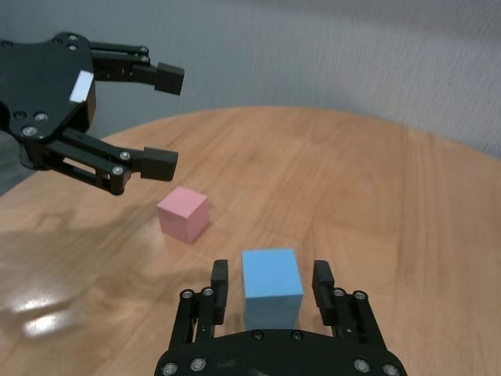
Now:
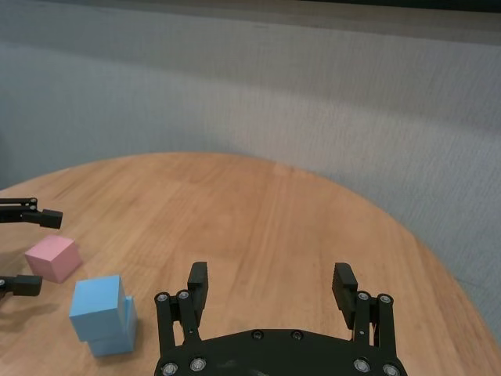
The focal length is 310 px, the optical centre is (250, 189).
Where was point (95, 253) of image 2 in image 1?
[223, 213]
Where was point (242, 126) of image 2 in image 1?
[371, 80]
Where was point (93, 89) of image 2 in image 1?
[193, 33]
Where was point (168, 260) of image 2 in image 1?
[309, 231]
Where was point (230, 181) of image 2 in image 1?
[359, 144]
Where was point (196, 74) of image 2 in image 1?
[322, 13]
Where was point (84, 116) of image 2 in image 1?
[179, 64]
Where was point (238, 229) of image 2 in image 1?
[384, 202]
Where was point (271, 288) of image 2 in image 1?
[447, 284]
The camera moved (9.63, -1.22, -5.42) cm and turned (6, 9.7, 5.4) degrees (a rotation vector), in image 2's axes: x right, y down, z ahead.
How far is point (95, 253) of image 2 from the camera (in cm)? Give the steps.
Match in image 1: (223, 213)
Lens distortion: small
Without the rotation = (223, 213) rotated by (-6, -9.7, -5.4) degrees = (172, 252)
Shift in x = 172 - 95 = 77 px
Pixels from centre = 172 - 250 = -78 px
Depth = (focal length × move right - pixels from centre × move ahead) / shift = (310 × 9.63 - (-78) × (-5.42)) / 77 = (2985.3 - 422.76) / 77 = 2562.54 / 77 = 33.3 cm
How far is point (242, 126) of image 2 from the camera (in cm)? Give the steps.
Match in image 1: (371, 80)
Lens distortion: small
Without the rotation = (371, 80) rotated by (-6, -9.7, -5.4) degrees = (303, 112)
Shift in x = 303 - 242 = 61 px
Pixels from centre = 303 - 250 = 53 px
Depth = (focal length × move right - pixels from centre × move ahead) / shift = (310 × 9.63 - 53 × (-5.42)) / 61 = (2985.3 - (-287.26)) / 61 = 3272.56 / 61 = 53.6 cm
